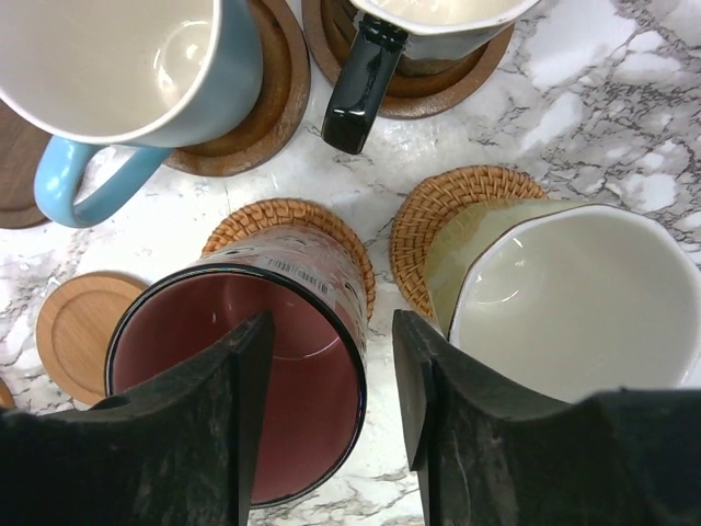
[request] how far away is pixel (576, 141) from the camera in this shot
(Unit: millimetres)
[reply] 240
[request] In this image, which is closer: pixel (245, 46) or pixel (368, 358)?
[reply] pixel (245, 46)
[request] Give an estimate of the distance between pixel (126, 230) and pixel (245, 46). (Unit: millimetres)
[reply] 146
